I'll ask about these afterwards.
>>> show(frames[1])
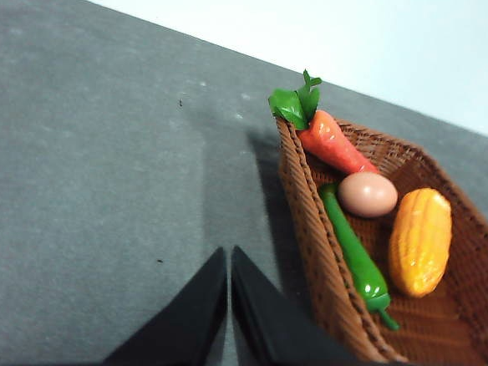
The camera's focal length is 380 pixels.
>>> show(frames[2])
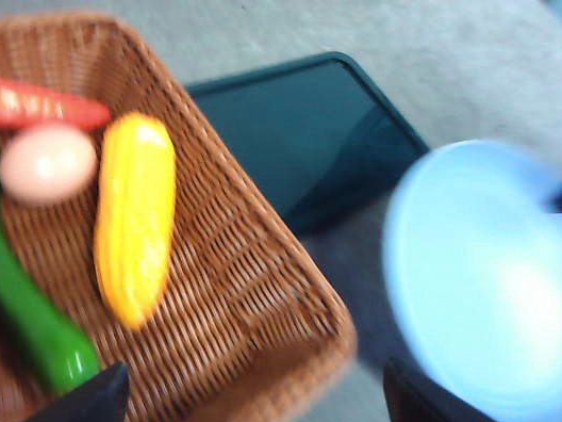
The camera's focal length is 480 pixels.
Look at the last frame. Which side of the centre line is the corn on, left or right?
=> left
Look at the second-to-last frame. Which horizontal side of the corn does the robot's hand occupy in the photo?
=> left
